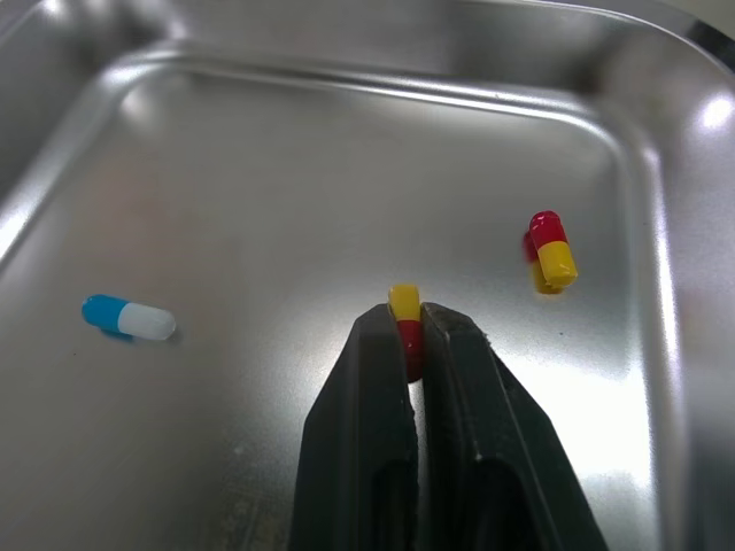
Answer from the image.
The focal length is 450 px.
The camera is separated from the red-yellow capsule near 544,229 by 11cm.
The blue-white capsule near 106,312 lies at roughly 10cm from the camera.
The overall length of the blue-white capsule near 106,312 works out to 2cm.
